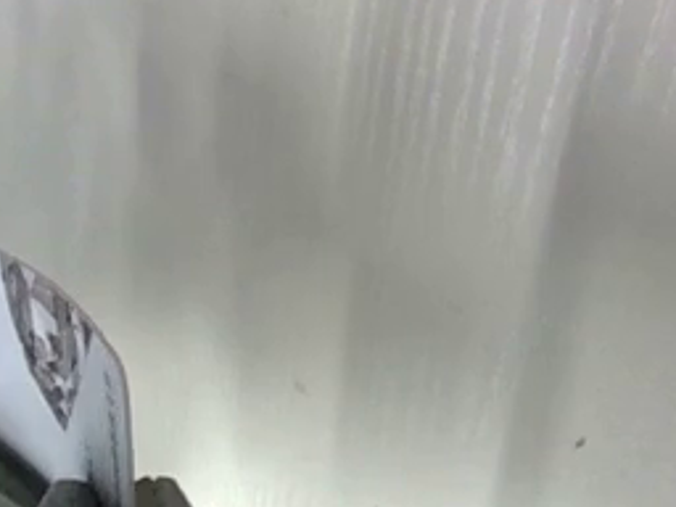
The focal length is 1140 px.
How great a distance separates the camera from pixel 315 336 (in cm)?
24.0

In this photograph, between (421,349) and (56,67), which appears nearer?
(421,349)

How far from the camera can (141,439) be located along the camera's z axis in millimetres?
300

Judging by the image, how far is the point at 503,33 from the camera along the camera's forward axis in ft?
0.639

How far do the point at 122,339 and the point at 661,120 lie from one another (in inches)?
6.47

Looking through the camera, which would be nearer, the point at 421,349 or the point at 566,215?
the point at 566,215

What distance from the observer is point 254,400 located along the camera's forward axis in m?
0.259

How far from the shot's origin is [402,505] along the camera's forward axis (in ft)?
0.747

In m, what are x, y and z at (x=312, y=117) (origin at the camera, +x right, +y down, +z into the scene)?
(-0.006, -0.026, 0.231)

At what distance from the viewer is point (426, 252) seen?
214mm

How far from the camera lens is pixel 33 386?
0.147m

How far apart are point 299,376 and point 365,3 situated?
78mm

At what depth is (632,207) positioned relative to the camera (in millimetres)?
182

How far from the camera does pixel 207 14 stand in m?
0.251

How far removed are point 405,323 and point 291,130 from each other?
47 mm

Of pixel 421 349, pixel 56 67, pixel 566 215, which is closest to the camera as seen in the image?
pixel 566 215

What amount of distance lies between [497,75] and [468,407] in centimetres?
5.9

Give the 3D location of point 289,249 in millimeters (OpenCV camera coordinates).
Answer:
(-11, -1, 242)

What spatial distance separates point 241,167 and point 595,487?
10.2cm

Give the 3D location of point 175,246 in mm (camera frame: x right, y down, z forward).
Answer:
(-39, -2, 273)

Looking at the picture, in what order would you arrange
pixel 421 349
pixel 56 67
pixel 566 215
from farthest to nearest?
pixel 56 67
pixel 421 349
pixel 566 215

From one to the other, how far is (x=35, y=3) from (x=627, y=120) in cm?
18.2
